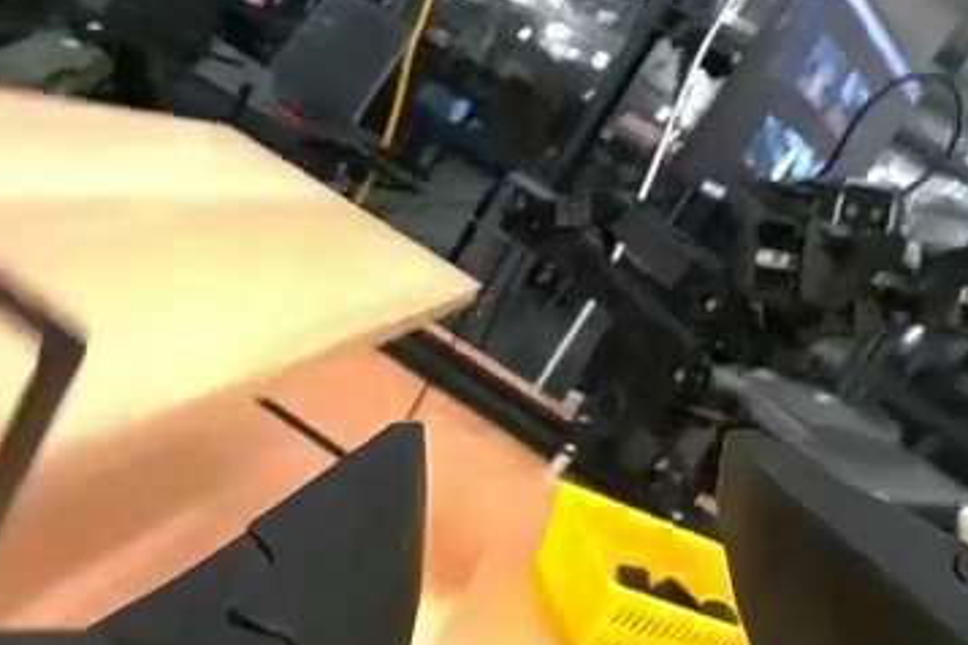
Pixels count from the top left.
Question: Forward distance along the gripper's axis, fingertips to the yellow bin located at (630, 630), in millimetres?
Answer: 321

Question: In the wrist view, how should the gripper be shifted to sit in line with the yellow bin, in millimetres? Positive means right and down.
Answer: [74, 296]

